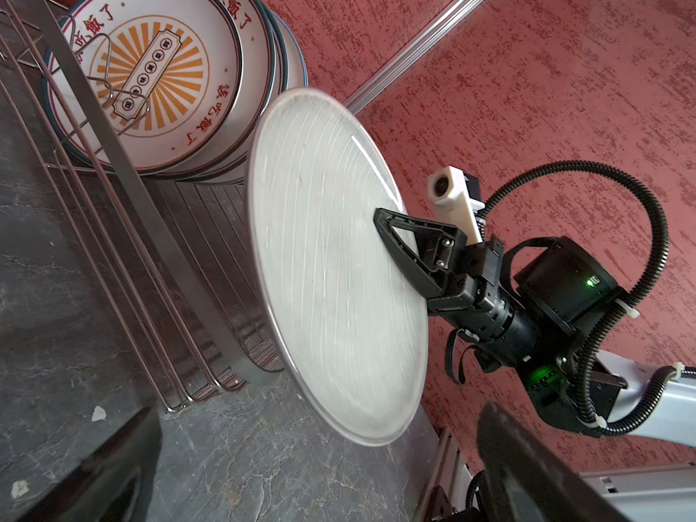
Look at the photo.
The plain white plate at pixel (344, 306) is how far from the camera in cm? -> Roughly 21.0 cm
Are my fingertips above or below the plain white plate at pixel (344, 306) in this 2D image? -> Below
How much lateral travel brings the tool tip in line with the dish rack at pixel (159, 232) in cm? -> Left by 8.7 cm
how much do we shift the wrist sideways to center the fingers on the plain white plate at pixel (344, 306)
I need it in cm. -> Right by 1.8 cm
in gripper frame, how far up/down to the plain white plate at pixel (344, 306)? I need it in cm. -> Down by 4.6 cm
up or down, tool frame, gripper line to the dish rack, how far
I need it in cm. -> Up by 0.3 cm
